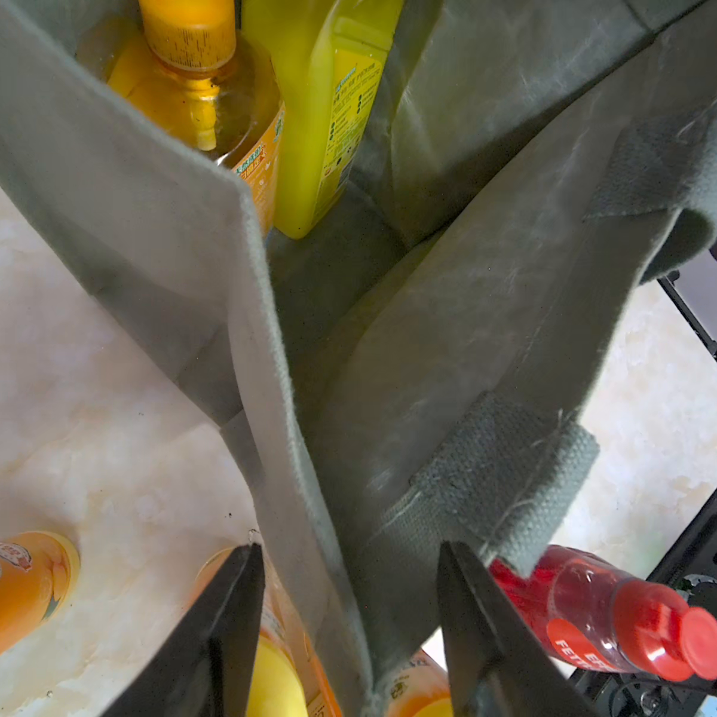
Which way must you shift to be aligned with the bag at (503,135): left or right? Right
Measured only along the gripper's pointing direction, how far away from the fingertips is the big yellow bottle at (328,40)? 19.2 cm
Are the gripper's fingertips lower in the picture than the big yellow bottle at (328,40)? Yes
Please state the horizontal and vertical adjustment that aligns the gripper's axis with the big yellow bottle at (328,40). Left 1.0 cm / up 12.6 cm
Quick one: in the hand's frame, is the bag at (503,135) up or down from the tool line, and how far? Up 8.4 cm
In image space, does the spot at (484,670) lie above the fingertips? No
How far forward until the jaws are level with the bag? 18.8 cm
